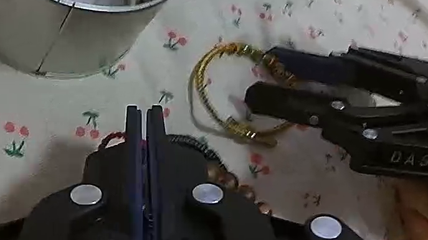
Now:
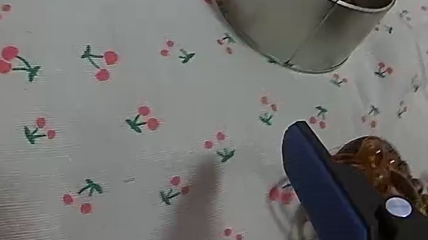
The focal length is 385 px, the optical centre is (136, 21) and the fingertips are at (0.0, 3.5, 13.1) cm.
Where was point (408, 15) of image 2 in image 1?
out of view
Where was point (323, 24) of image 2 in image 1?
[65, 30]
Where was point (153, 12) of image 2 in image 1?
out of view
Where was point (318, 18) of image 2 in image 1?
[56, 25]
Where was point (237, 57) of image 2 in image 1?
out of view
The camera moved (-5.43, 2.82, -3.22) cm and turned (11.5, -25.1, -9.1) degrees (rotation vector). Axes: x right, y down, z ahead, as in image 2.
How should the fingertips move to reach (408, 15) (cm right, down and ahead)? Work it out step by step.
Same point in image 1: out of view, so can't triangulate
Estimated depth ≈ 23.0 cm
Right of the camera ≈ 19.9 cm
Down from the camera ≈ -0.4 cm
Offset = (right, down, depth) − fingertips = (19.9, -0.4, 23.0) − (0.0, 3.5, 13.1) = (19.9, -3.9, 9.9) cm
If I closed now, would that point be between the fingertips? no
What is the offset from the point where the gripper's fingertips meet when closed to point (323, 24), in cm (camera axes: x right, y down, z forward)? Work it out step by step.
Same point in image 1: (65, 30)
Lens distortion: too large to triangulate
Estimated depth ≈ 16.4 cm
Right of the camera ≈ 8.7 cm
Down from the camera ≈ 0.1 cm
Offset = (right, down, depth) − fingertips = (8.7, 0.1, 16.4) − (0.0, 3.5, 13.1) = (8.7, -3.4, 3.3) cm
If I closed now, would that point be between the fingertips? no
